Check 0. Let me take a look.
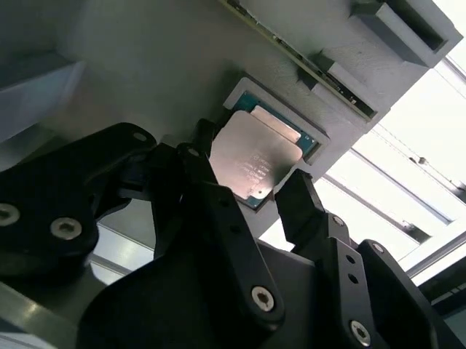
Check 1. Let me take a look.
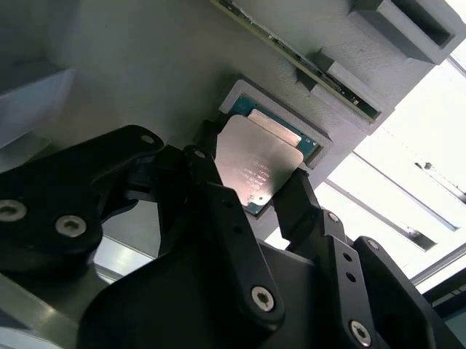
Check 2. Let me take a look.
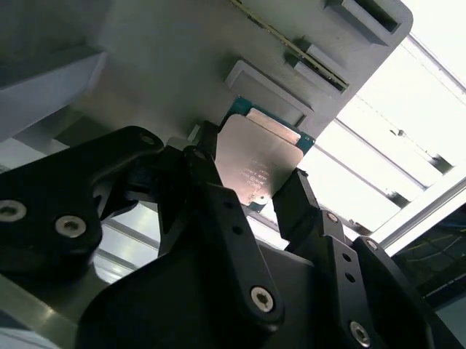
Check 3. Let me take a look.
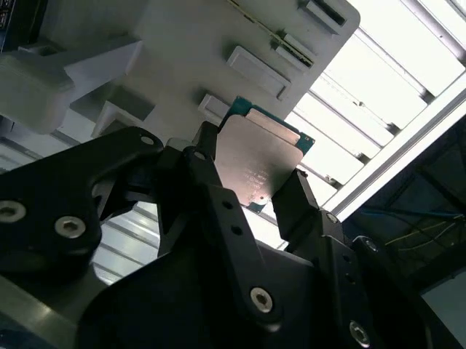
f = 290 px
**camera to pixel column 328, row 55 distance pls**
About 24.3 cm from the camera.

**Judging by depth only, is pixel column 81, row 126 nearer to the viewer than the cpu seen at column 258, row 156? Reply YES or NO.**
NO

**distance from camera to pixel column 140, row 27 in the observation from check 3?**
23.5 cm or so.

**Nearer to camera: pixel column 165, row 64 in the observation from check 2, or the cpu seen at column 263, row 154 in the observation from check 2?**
Looks like the cpu seen at column 263, row 154 in the observation from check 2.

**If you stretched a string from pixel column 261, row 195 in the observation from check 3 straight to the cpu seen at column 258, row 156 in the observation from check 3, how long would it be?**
They're about 2.3 cm apart.

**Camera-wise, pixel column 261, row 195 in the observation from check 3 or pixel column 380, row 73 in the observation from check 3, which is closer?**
The nearer one is pixel column 261, row 195 in the observation from check 3.

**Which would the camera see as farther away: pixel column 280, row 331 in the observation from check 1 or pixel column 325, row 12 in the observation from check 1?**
pixel column 325, row 12 in the observation from check 1

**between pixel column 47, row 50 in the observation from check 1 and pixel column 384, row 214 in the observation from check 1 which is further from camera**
Pixel column 384, row 214 in the observation from check 1 is more distant.

